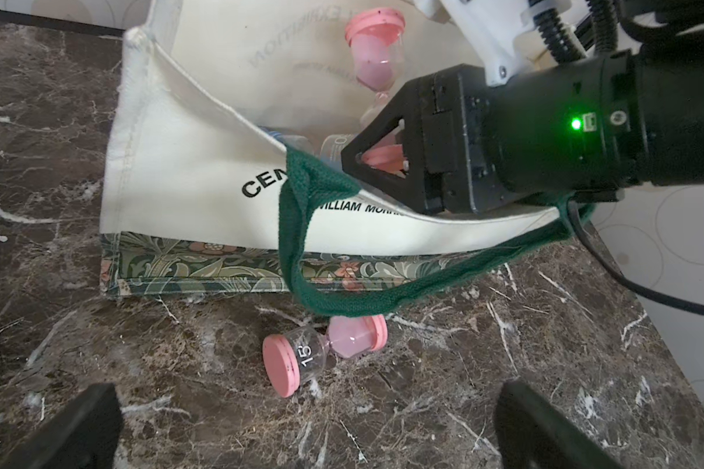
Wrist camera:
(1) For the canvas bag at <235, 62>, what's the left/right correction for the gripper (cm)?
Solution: Should be 5.2cm to the left.
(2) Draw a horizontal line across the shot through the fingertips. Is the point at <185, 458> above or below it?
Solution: The point at <185, 458> appears below the fingertips in the shot.
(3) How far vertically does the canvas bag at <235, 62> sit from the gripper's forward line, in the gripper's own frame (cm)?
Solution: Move 3.2cm up.
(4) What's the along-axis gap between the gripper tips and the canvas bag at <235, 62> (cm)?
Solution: Approx. 23.4cm.
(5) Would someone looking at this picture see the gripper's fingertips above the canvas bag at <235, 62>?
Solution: No.
